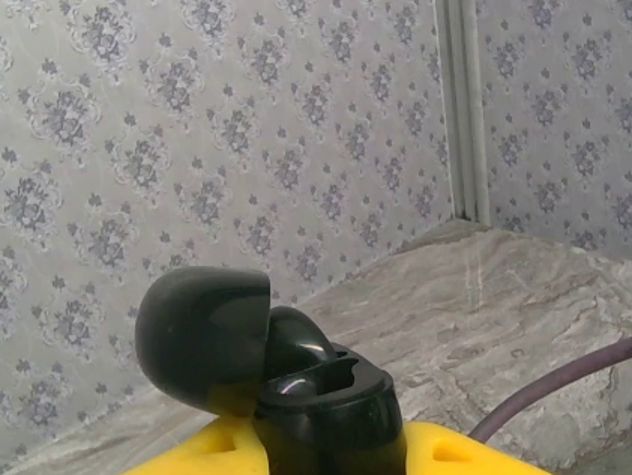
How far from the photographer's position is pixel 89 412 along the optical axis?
62.8 centimetres

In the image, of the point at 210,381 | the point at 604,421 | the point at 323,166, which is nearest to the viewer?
the point at 210,381

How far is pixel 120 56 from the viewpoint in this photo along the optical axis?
57.6cm

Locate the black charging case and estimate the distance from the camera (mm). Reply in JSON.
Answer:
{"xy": [320, 469], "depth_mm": 75}

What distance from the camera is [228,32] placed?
64.1cm

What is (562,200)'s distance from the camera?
32.50 inches

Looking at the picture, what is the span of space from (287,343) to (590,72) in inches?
29.66

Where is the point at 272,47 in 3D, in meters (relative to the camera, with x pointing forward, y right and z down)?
(0.679, -0.050, -0.219)

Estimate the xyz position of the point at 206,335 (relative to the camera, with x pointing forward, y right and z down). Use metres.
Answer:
(0.078, -0.014, 0.013)

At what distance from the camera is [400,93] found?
819mm

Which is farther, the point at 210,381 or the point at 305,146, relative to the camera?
the point at 305,146

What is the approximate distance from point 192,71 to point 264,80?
0.301ft

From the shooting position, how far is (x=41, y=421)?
59.7 centimetres

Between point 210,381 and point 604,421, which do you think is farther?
point 604,421

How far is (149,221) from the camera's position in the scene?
0.628m

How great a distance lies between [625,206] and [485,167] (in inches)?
8.60

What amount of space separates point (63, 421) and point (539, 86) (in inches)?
27.92

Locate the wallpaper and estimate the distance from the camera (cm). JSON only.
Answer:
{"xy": [69, 101], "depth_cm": 55.5}

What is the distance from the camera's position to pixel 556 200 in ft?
2.737
